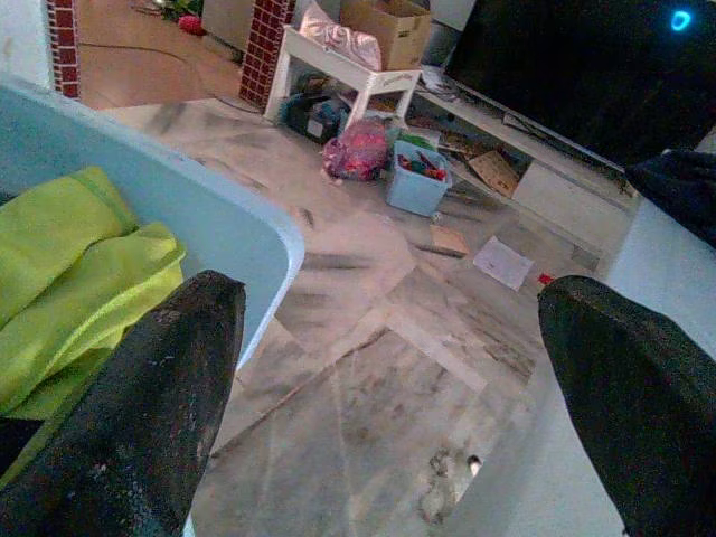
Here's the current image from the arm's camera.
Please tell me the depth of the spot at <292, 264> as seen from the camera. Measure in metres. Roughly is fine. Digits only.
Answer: 0.37
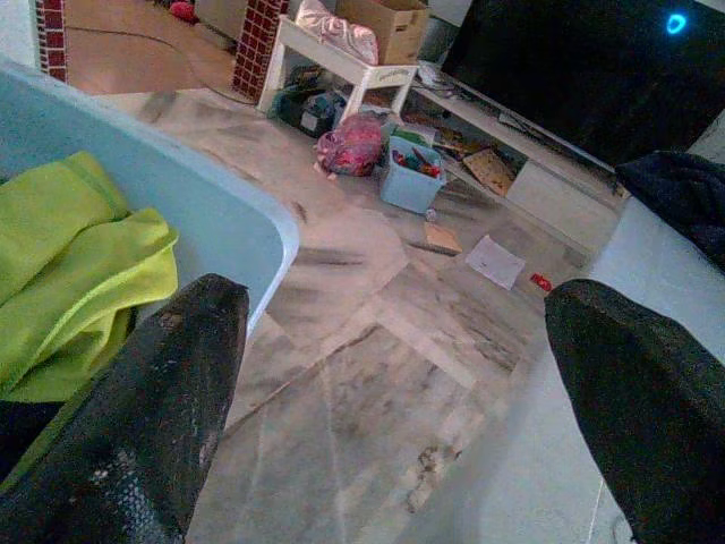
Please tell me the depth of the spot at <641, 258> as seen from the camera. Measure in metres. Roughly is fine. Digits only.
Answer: 0.30
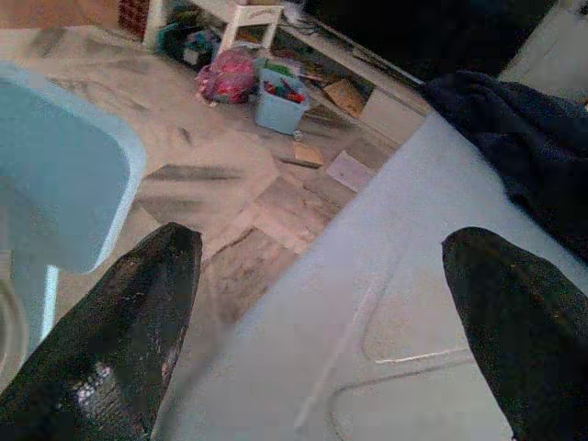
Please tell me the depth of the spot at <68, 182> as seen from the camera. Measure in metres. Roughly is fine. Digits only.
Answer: 0.35
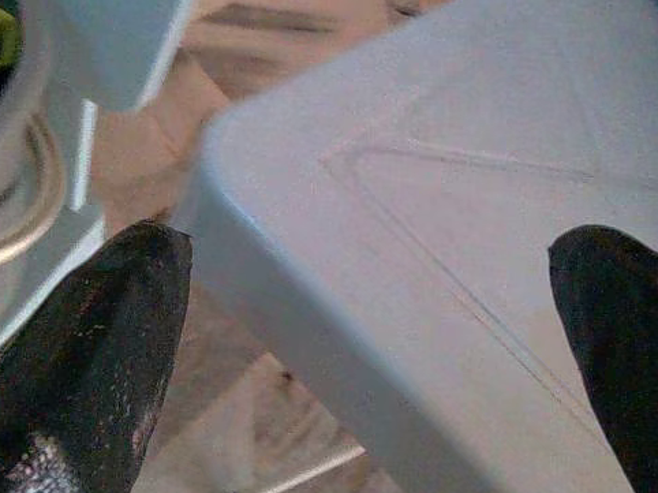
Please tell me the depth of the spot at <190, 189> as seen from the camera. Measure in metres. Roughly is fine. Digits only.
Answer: 0.16
